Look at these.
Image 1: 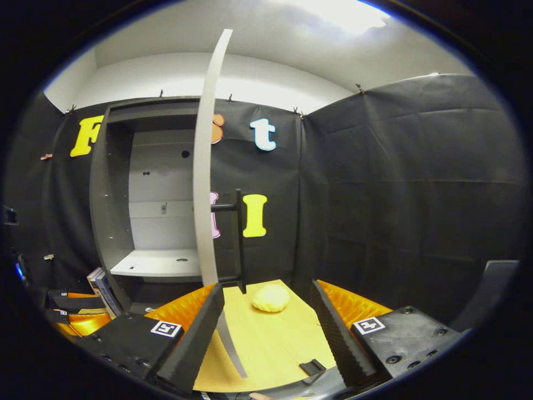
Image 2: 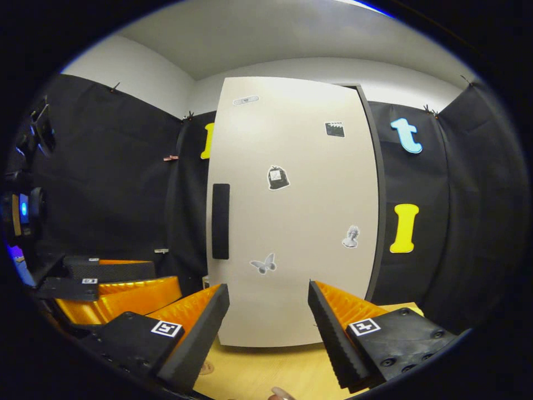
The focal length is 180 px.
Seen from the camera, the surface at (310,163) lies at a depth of 34 cm.
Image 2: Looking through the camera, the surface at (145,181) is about 92 cm away.
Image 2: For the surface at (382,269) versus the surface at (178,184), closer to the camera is the surface at (382,269).
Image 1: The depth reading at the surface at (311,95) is 147 cm.
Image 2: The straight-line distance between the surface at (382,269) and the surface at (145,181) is 150 cm.
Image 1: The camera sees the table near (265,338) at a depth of 43 cm.
